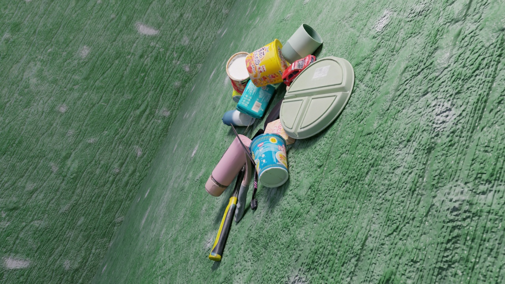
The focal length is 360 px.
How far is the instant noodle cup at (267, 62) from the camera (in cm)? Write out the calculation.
Edges: (267, 44), (281, 82)
Actual span parallel to the image plane ≈ 12.9 cm
Apparent span = sqrt((281 - 267)^2 + (82 - 44)^2) = 40 px
Depth = focal length * actual span / apparent span = 360 * 12.9 / 40 = 116.1 cm
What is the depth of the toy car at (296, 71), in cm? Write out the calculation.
Edges: (283, 82), (312, 54)
Actual span parallel to the image plane ≈ 11.2 cm
Apparent span = sqrt((312 - 283)^2 + (82 - 54)^2) = 40 px
Depth = focal length * actual span / apparent span = 360 * 11.2 / 40 = 100.8 cm
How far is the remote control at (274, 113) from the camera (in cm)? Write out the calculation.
Edges: (283, 99), (264, 129)
Actual span parallel to the image plane ≈ 10.7 cm
Apparent span = sqrt((283 - 264)^2 + (129 - 99)^2) = 36 px
Depth = focal length * actual span / apparent span = 360 * 10.7 / 36 = 107.0 cm
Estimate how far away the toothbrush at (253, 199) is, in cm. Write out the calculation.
Edges: (255, 168), (254, 209)
Actual span parallel to the image plane ≈ 11.5 cm
Apparent span = sqrt((255 - 254)^2 + (209 - 168)^2) = 41 px
Depth = focal length * actual span / apparent span = 360 * 11.5 / 41 = 101.0 cm
